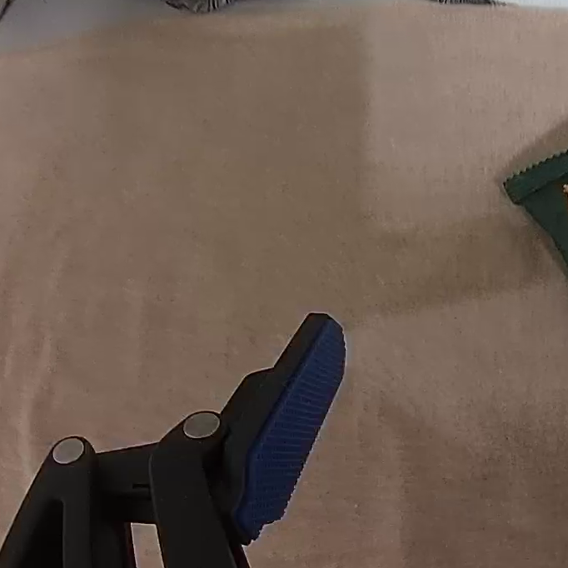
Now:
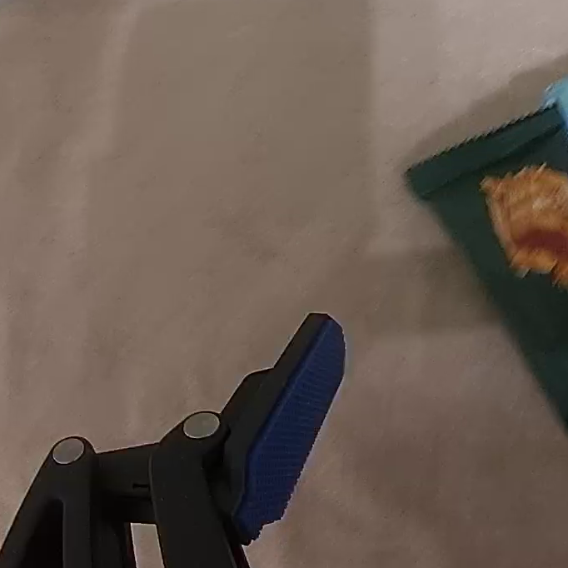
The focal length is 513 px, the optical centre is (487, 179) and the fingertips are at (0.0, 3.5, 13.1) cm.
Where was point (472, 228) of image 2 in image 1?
[556, 221]
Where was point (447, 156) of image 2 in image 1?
[535, 170]
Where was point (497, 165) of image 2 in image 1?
out of view
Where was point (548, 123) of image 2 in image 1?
out of view
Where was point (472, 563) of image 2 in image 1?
[555, 487]
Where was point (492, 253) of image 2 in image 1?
out of view
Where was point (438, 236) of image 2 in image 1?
[530, 228]
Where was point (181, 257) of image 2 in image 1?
[321, 248]
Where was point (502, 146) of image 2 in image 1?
out of view
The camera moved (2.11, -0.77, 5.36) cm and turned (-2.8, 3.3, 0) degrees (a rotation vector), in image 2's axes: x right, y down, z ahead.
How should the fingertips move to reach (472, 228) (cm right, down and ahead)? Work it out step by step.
Same point in image 1: (556, 221)
Lens distortion: small
Without the rotation = (556, 221) rotated by (2.8, -3.3, 0) degrees = (526, 196)
Disparity in x = 526 - 472 = 54 px
Pixels from centre = 526 - 487 = 39 px
Depth = (focal length · move right - pixels from centre · move ahead) / disparity = (513 · 2.11 - 39 · 5.36) / 54 = (1082.43 - 209.04) / 54 = 873.39 / 54 = 16.2 cm
Right of the camera = (x - centre x) · depth / focal length = (472 - 487) · 16.2 / 513 = -0.5 cm
Down from the camera = (y - centre y) · depth / focal length = (228 - 179) · 16.2 / 513 = 1.5 cm
Offset = (right, down, depth) - fingertips = (-0.5, 1.5, 16.2) - (0.0, 3.5, 13.1) = (-0.5, -2.0, 3.1) cm
Between the fingers? no
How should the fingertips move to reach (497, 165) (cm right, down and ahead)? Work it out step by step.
Same point in image 1: out of view, so can't triangulate
Estimated depth ≈ 15.6 cm
Right of the camera = (x - centre x) · depth / focal length = (497 - 487) · 15.6 / 513 = 0.3 cm
Down from the camera = (y - centre y) · depth / focal length = (165 - 179) · 15.6 / 513 = -0.4 cm
Offset = (right, down, depth) - fingertips = (0.3, -0.4, 15.6) - (0.0, 3.5, 13.1) = (0.3, -3.9, 2.5) cm
Between the fingers? no
